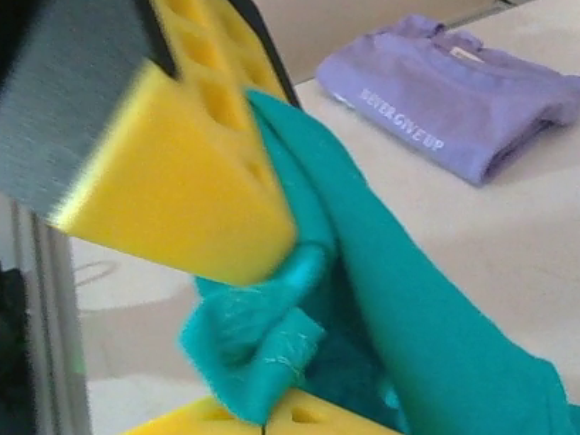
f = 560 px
Pixel [508, 268] and the lavender folded garment at [461, 101]: which is further from the camera? lavender folded garment at [461, 101]
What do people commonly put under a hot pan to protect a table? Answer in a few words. A trivet or heatproof mat
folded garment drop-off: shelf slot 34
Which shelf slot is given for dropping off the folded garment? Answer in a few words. Shelf slot 34
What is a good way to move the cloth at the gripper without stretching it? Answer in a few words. Grip gently and lift slowly
Has pixel [33, 305] got more than 31 centimeters of space between it and the camera? True or false? True.
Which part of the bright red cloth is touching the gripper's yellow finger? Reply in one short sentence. The cloth touching the yellow finger is teal, not red.
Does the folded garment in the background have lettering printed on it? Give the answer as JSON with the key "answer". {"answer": "yes"}
